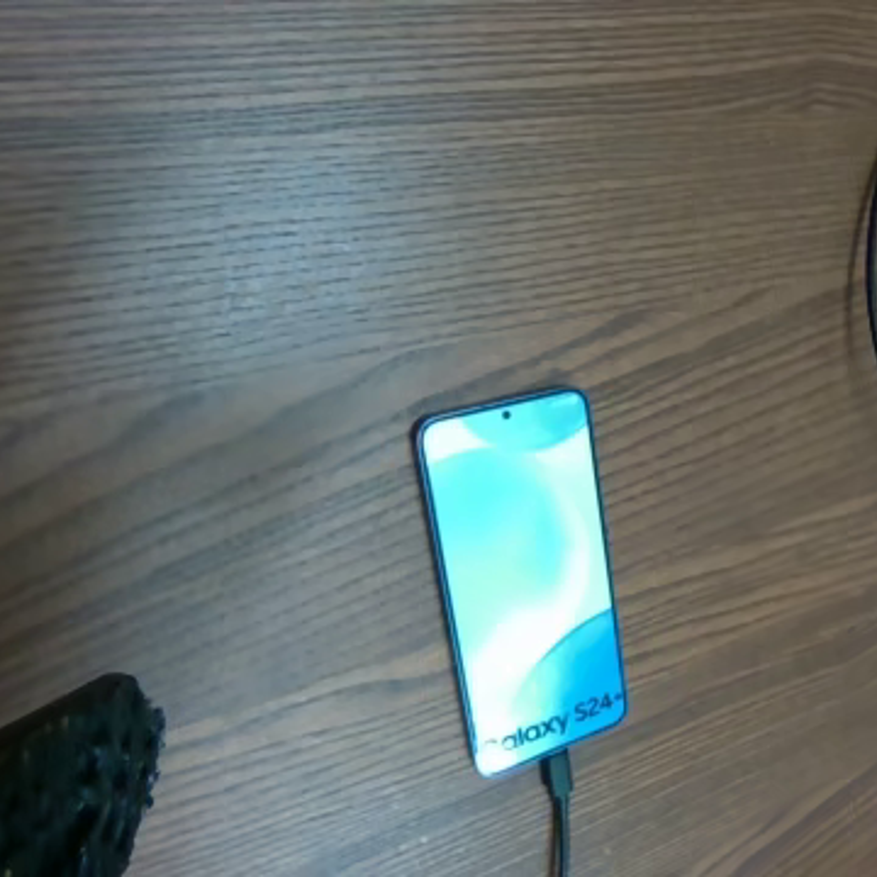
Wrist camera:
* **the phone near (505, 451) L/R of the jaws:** Left.
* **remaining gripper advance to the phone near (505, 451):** 21 centimetres.
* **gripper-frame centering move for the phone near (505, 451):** 1 centimetre left and 7 centimetres down.
